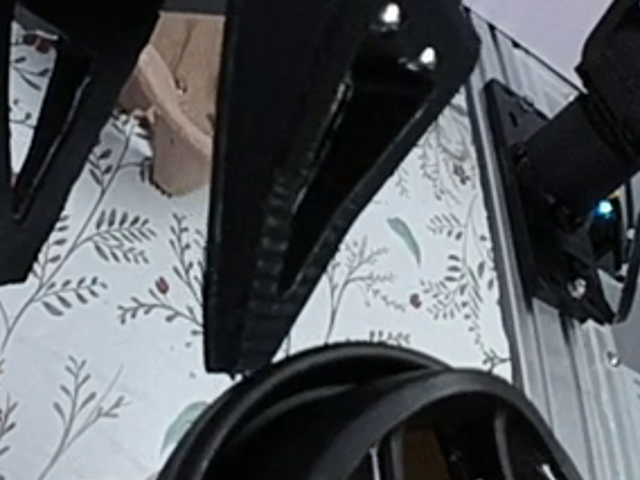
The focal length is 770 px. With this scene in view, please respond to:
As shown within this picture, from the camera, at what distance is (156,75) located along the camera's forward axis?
0.25m

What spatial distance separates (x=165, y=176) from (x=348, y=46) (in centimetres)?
18.8

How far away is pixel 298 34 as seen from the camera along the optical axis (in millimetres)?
102

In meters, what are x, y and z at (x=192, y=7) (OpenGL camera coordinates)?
(-0.031, 0.056, -0.179)

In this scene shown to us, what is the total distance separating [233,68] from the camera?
107 millimetres

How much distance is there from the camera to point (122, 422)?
22.3 cm

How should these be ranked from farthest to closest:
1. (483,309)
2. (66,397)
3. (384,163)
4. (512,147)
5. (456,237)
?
(512,147) > (456,237) > (483,309) > (66,397) > (384,163)

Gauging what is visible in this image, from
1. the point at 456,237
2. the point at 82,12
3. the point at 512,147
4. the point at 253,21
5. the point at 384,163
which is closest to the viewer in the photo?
the point at 253,21

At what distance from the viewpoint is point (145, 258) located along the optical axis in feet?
0.87

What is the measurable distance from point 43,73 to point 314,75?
8.46 inches

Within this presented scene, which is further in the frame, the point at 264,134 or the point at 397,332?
the point at 397,332

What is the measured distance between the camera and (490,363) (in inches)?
13.91

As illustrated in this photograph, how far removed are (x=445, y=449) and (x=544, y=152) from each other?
38.2cm

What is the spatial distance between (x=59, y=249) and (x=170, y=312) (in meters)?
0.04

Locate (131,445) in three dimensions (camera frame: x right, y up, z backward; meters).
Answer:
(-0.055, -0.062, -0.221)

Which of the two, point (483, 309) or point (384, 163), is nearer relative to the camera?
point (384, 163)

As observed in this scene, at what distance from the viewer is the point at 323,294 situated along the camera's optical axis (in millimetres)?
312

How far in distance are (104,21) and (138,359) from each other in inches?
4.48

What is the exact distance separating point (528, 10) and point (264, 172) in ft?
1.98

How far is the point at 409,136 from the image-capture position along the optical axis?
0.464ft

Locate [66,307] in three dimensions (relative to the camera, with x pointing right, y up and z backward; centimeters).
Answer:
(-7.9, -2.3, -23.4)

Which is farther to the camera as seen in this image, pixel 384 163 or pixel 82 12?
pixel 82 12

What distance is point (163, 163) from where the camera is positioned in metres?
0.28
